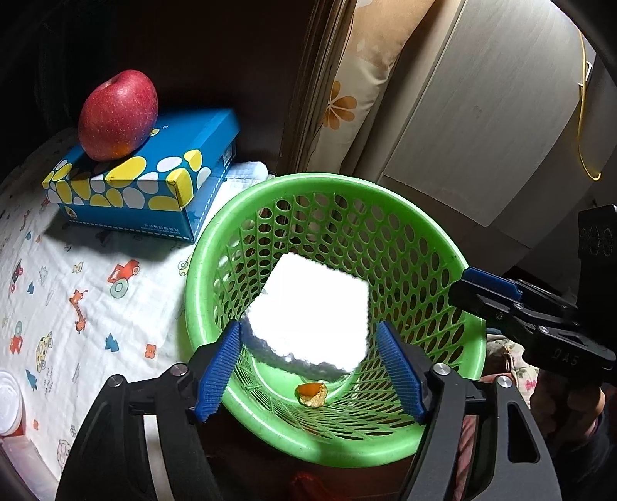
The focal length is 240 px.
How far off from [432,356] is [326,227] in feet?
0.659

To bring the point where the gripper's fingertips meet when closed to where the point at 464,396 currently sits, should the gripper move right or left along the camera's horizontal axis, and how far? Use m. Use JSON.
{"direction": "right", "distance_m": 0.051}

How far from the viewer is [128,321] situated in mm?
162

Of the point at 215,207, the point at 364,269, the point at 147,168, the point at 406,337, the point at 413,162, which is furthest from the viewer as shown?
the point at 413,162

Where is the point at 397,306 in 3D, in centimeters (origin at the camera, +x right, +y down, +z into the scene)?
(12.5, 6.2, 31.0)

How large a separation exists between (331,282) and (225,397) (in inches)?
3.50

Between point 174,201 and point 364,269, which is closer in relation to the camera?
point 174,201

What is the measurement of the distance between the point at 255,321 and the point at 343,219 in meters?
0.203

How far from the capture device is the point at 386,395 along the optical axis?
23.6 centimetres

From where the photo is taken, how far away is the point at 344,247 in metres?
0.321

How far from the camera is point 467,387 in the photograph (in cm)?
6.5

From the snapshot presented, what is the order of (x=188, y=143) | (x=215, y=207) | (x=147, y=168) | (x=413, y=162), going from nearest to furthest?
(x=147, y=168), (x=188, y=143), (x=215, y=207), (x=413, y=162)

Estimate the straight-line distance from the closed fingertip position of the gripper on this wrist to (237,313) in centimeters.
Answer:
15.5

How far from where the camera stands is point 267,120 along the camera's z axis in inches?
9.90

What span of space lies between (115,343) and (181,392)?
15.6 centimetres

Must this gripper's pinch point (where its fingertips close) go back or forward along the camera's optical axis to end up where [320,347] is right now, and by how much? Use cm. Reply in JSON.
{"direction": "back", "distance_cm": 2.4}

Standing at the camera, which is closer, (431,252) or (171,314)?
(171,314)

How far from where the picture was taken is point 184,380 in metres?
0.066

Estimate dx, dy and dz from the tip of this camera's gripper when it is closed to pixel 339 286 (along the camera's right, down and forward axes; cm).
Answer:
(1.8, -2.2, -0.1)

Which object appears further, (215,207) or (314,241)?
(314,241)

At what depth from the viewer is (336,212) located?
28.6cm

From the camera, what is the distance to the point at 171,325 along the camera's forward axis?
0.169 meters

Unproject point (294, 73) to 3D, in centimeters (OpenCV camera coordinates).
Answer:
(-1.4, -20.7, 19.9)

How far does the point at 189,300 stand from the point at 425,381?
136 millimetres

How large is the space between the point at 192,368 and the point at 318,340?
0.194ft

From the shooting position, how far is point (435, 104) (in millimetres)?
348

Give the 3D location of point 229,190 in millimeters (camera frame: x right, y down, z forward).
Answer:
(-94, -85, 265)
